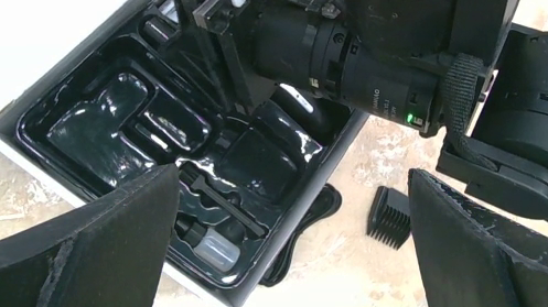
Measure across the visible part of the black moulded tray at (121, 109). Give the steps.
Real size ≈ 21.1 cm
Opposite edges: (101, 26), (318, 193)
Apparent size = √((318 − 101)² + (193 − 26)²) = 274 px
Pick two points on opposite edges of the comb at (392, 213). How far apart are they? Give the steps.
Real size ≈ 5.2 cm
Opposite edges: (383, 241), (400, 192)
Apparent size = √((400 − 383)² + (241 − 192)²) = 52 px
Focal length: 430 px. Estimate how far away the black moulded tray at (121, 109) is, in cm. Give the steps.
Depth = focal length × real size ÷ apparent size = 430 × 21.1 ÷ 274 = 33.1 cm
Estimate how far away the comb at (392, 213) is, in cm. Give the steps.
Depth = focal length × real size ÷ apparent size = 430 × 5.2 ÷ 52 = 43.0 cm
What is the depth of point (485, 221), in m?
0.095
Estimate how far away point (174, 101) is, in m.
0.361
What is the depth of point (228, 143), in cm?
34.7
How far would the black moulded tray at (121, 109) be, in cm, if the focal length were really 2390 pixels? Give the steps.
Depth = focal length × real size ÷ apparent size = 2390 × 21.1 ÷ 274 = 184.0 cm
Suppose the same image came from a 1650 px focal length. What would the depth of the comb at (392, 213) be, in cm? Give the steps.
Depth = focal length × real size ÷ apparent size = 1650 × 5.2 ÷ 52 = 165.0 cm
